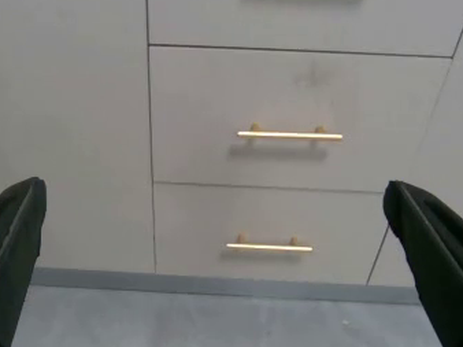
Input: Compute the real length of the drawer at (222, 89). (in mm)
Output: At its longest, the drawer at (222, 89) measures roughly 407 mm.
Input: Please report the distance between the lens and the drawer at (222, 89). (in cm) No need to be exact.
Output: The drawer at (222, 89) appears at a camera distance of 64 cm.
